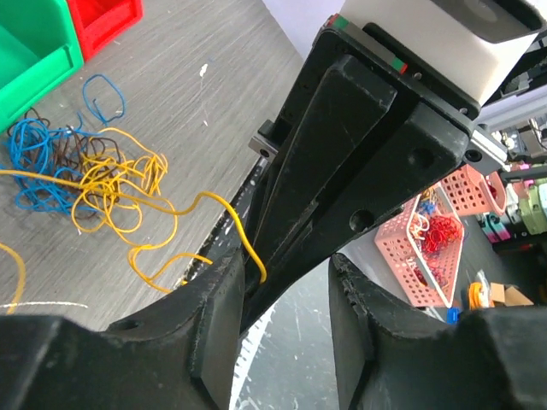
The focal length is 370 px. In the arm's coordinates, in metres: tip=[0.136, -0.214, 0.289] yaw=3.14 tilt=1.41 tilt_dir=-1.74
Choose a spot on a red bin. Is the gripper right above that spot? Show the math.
Red bin: pixel (104, 17)
Going straight down, the gripper lands at: (283, 251)
Error right in the image ≈ -0.051 m
Error up in the image ≈ 0.306 m
Image right, in the arm's axes = (cos(yaw), sin(yaw)) = (cos(3.14), sin(3.14)) = (-1.000, 0.002)
Image up, in the arm's axes = (-sin(yaw), cos(yaw)) = (-0.002, -1.000)
Move = error right × image right + error up × image up = -0.051 × (-1.000, 0.002) + 0.306 × (-0.002, -1.000) = (0.050, -0.306) m
New position = tip + move = (0.136, -0.214) + (0.050, -0.306) = (0.186, -0.520) m
Length of the move = √(0.050² + (-0.306)²) = 0.310 m
Lined up (within 0.02 m)? 0.310 ≥ 0.02, so no
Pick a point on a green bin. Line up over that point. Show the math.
Green bin: pixel (6, 40)
Going straight down, the gripper lands at: (283, 251)
Error right in the image ≈ -0.115 m
Error up in the image ≈ 0.250 m
Image right, in the arm's axes = (cos(yaw), sin(yaw)) = (cos(3.14), sin(3.14)) = (-1.000, 0.002)
Image up, in the arm's axes = (-sin(yaw), cos(yaw)) = (-0.002, -1.000)
Move = error right × image right + error up × image up = -0.115 × (-1.000, 0.002) + 0.250 × (-0.002, -1.000) = (0.115, -0.250) m
New position = tip + move = (0.136, -0.214) + (0.115, -0.250) = (0.251, -0.464) m
Length of the move = √(0.115² + (-0.250)²) = 0.275 m
Lined up already (within 0.02 m)? 0.275 ≥ 0.02, so no
